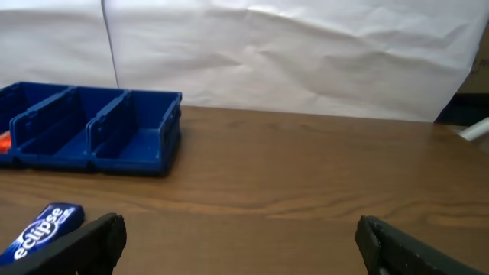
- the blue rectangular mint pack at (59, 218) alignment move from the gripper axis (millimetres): 201 left / 129 down
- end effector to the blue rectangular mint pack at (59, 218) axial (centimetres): 12
